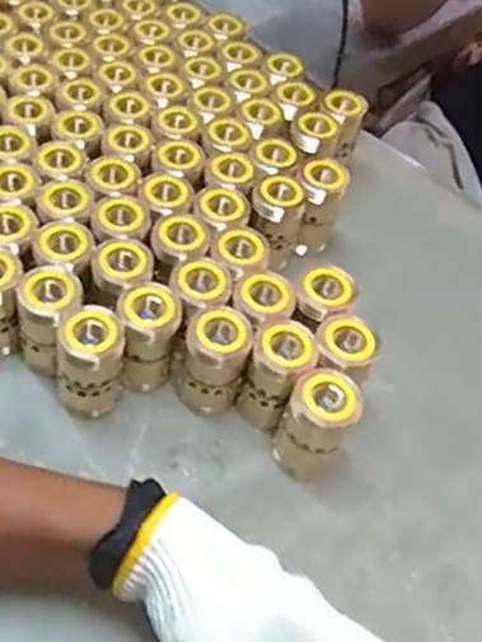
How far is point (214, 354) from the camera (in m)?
0.459
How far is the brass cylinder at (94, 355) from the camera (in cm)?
46.3
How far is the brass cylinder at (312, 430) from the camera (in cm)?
45.5
